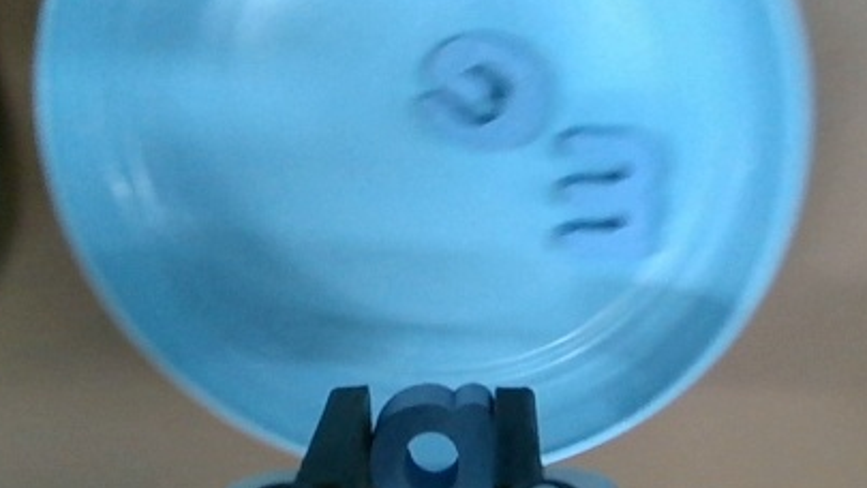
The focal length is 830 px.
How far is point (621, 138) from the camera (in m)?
0.220
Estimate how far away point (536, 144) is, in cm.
22.5
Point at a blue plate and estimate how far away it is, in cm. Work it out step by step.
Location: (270, 144)
Endpoints: (34, 71), (813, 104)
Apparent size = sqrt((813 - 34)**2 + (104 - 71)**2) = 780 px
Physical size ~ 20.2 cm
Distance = focal length * physical size / apparent size = 830 * 20.2 / 780 = 21.5 cm
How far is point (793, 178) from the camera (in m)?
0.209
